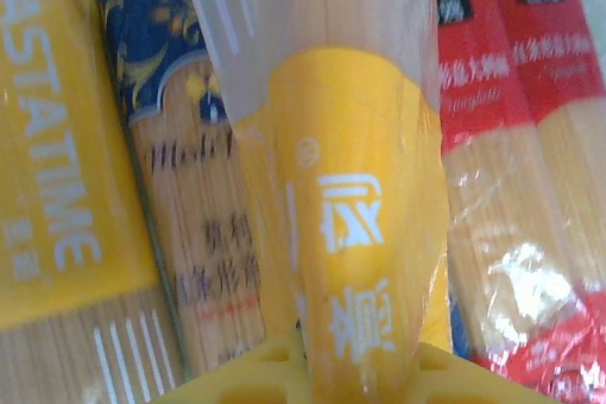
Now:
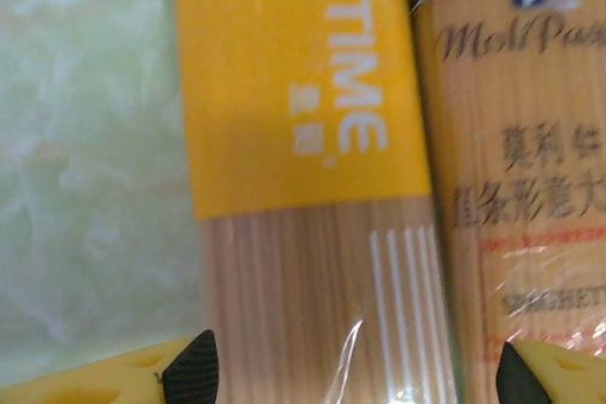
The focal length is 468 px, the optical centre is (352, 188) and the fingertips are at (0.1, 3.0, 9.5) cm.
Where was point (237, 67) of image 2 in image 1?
out of view
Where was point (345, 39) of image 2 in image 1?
[51, 174]
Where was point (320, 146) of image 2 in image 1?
[37, 269]
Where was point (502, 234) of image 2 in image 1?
[211, 306]
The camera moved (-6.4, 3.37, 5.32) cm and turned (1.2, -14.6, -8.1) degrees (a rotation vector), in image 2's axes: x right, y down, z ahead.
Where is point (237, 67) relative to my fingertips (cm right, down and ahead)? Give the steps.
In image 1: out of view, so can't triangulate
Estimated depth ≈ 15.1 cm
Right of the camera = (x − centre x) × depth ÷ focal length = (237 − 352) × 15.1 ÷ 468 = -3.7 cm
Down from the camera = (y − centre y) × depth ÷ focal length = (67 − 188) × 15.1 ÷ 468 = -3.9 cm
From the fingertips = (right, down, depth) − fingertips = (-3.7, -3.9, 15.1) − (0.1, 3.0, 9.5) = (-3.8, -6.9, 5.6) cm
Between the fingers? no
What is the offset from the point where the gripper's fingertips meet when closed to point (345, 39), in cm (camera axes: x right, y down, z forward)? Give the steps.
In image 1: (51, 174)
Lens distortion: small
Without the rotation = (51, 174) rotated by (-1.2, 14.6, 8.1) degrees = (202, 155)
Disparity in x = 202 − 345 = -143 px
Pixels from centre = 202 − 352 = -150 px
Depth = (focal length × move right − pixels from centre × move ahead) ÷ disparity = (468 × (-6.4) − (-150) × 5.32) ÷ (-143) = (-2995.2 − (-798)) ÷ (-143) = -2197.2 ÷ (-143) = 15.4 cm
Right of the camera = (x − centre x) × depth ÷ focal length = (345 − 352) × 15.4 ÷ 468 = -0.2 cm
Down from the camera = (y − centre y) × depth ÷ focal length = (39 − 188) × 15.4 ÷ 468 = -4.9 cm
From the fingertips = (right, down, depth) − fingertips = (-0.2, -4.9, 15.4) − (0.1, 3.0, 9.5) = (-0.3, -7.9, 5.9) cm
Between the fingers? no
